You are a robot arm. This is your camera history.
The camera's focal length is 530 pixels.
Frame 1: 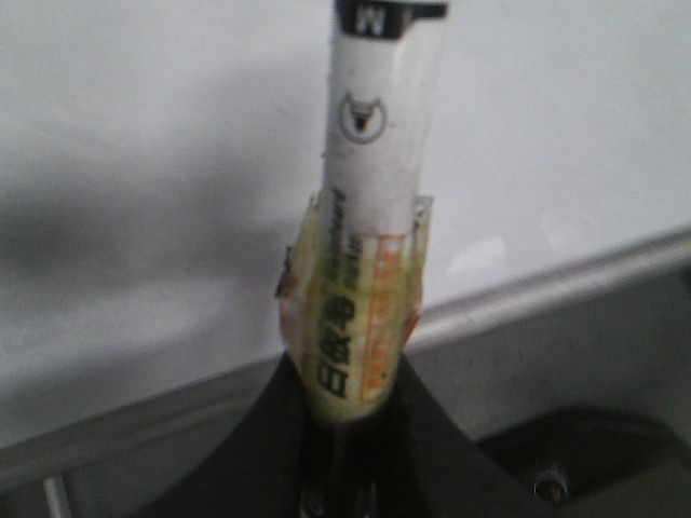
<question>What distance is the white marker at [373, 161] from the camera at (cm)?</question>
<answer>7.6 cm</answer>
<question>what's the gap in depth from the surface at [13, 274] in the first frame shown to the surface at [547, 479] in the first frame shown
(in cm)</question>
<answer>68.3 cm</answer>
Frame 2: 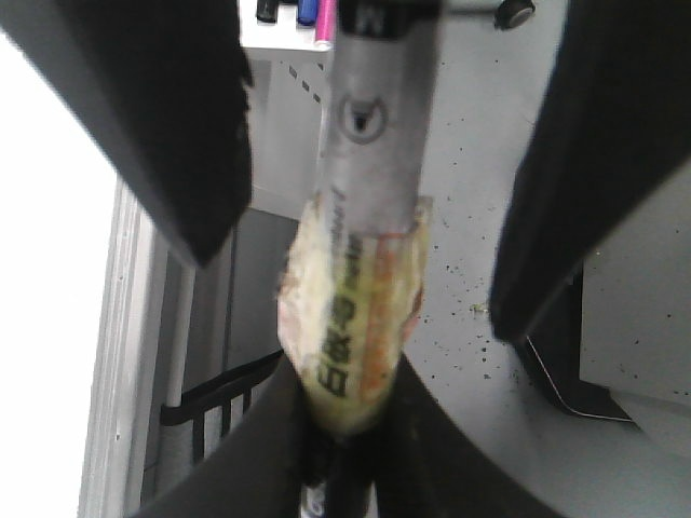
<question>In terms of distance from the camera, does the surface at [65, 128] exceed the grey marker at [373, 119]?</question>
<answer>yes</answer>
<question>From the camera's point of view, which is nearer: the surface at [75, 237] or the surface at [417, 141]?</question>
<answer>the surface at [417, 141]</answer>
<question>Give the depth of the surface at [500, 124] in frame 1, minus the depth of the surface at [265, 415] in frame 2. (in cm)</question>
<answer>7.3 cm</answer>
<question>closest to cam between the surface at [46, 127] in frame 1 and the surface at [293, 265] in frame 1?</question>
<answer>the surface at [293, 265] in frame 1</answer>
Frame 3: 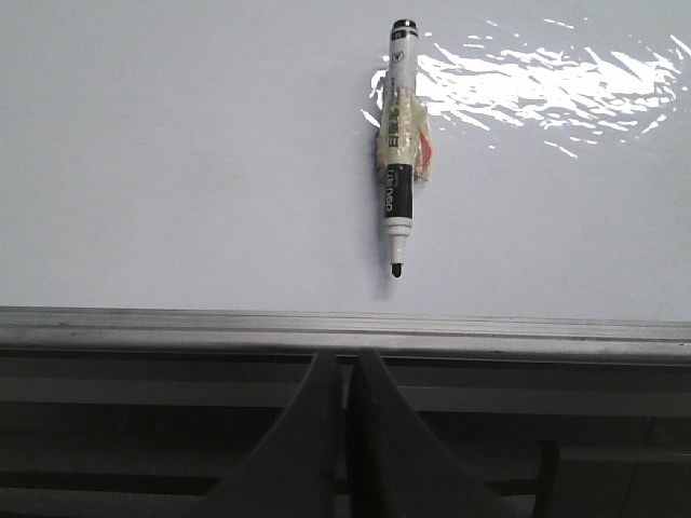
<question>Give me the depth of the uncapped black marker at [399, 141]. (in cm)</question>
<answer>27.8 cm</answer>
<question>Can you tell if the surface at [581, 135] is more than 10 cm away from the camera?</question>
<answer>yes</answer>
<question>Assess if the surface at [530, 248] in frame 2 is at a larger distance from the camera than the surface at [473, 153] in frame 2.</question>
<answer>no</answer>
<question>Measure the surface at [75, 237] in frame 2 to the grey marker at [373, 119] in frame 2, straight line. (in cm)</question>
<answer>19.5 cm</answer>
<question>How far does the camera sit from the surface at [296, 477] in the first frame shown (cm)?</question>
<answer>7.7 cm</answer>
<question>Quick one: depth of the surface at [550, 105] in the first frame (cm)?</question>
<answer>15.8 cm</answer>
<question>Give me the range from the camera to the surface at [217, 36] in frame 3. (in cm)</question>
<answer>31.8 cm</answer>
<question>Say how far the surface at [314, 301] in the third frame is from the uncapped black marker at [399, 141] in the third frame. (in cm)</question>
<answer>9.6 cm</answer>
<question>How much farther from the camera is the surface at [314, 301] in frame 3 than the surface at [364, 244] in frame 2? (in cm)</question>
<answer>20.3 cm</answer>
